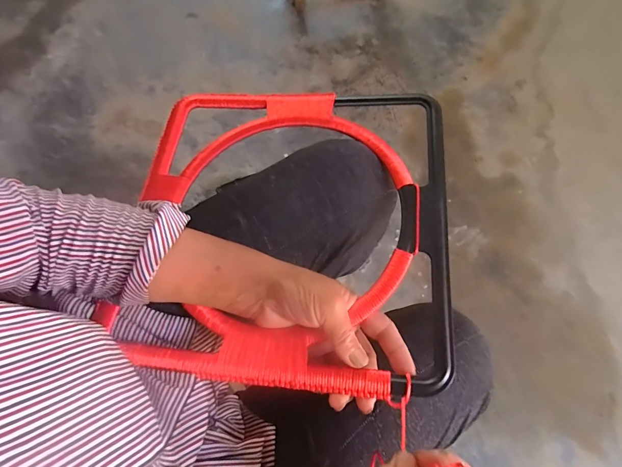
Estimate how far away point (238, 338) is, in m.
0.343
